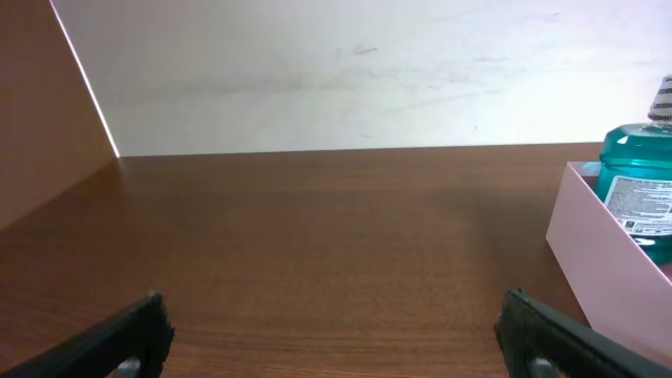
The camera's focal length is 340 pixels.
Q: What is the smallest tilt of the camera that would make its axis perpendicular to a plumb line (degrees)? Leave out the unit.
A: 29
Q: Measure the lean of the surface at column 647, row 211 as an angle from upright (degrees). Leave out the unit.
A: 2
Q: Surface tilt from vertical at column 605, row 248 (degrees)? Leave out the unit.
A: 1
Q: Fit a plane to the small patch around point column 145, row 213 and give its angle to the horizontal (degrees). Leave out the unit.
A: 0
